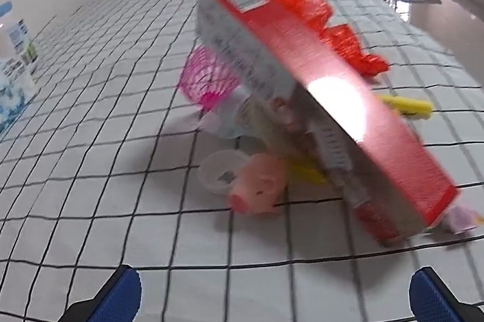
Operator: Seen by the camera, which item is not farther right, the white jar at column 6, row 42 or the pink pig toy at column 255, row 190?
Robot: the white jar
Operator: If the pink pig toy at column 255, row 190 were exchanged with the white jar at column 6, row 42, would the pink pig toy at column 255, row 190 have to travel rightward in the camera's view?
Robot: no
Operator: Using screen coordinates where y increases downward, is the dy needed to move a cursor from the white jar at column 6, row 42 to the pink pig toy at column 255, row 190 positive or negative?
Robot: positive
